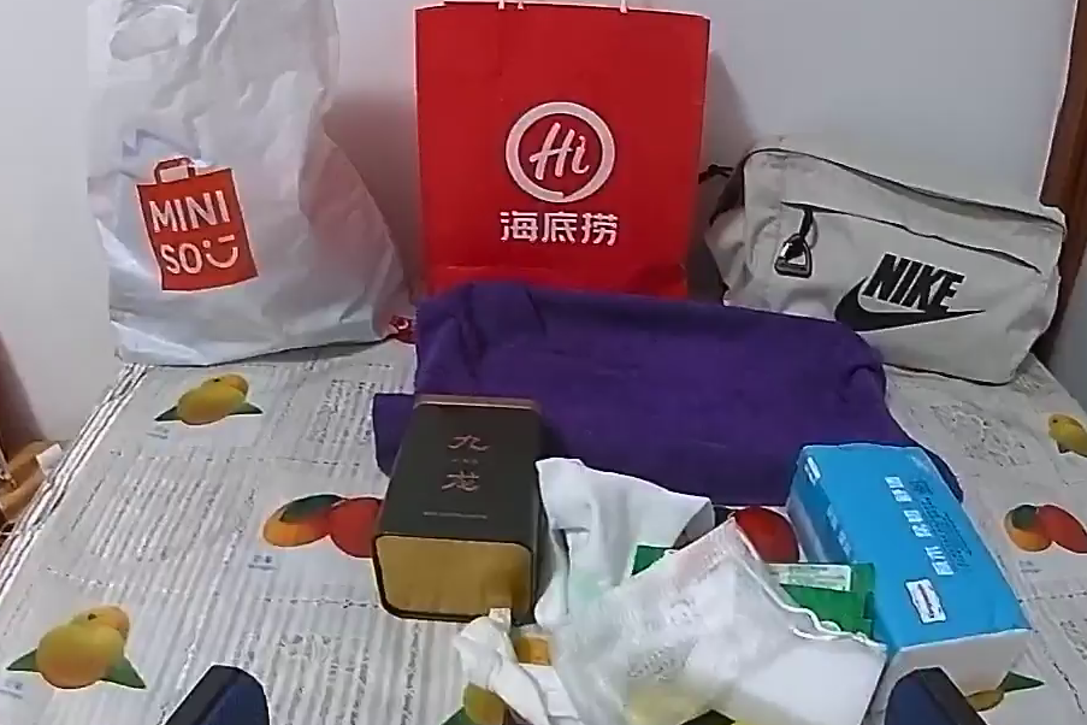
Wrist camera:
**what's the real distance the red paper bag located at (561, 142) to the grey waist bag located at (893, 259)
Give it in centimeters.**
about 29.9 cm

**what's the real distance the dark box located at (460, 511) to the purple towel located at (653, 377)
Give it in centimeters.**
about 26.3 cm

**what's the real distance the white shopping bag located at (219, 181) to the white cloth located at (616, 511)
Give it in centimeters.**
about 35.1 cm

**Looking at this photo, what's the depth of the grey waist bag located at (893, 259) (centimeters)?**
about 58.5 cm

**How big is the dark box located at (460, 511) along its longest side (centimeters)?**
about 12.8 cm

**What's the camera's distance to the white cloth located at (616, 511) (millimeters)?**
about 380 mm

